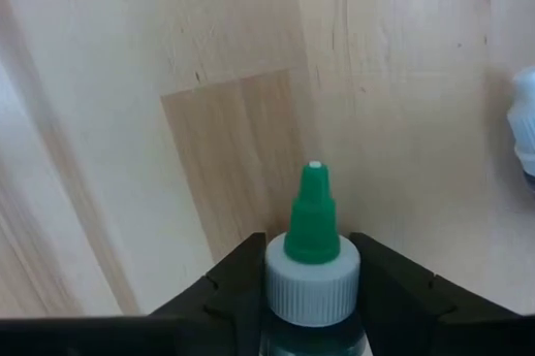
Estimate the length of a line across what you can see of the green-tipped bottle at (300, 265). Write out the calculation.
Real size: about 2.4 cm
Edges: (266, 265), (358, 265)
Size in pixels = 358 - 266 = 92 px
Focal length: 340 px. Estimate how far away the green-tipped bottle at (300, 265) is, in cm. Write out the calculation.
Distance from the camera = focal length * real size / size in pixels = 340 * 2.4 / 92 = 8.9 cm
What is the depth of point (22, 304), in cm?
13.5
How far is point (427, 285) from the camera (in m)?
0.069
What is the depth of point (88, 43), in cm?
9.3
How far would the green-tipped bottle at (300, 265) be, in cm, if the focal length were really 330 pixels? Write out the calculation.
Distance from the camera = focal length * real size / size in pixels = 330 * 2.4 / 92 = 8.6 cm
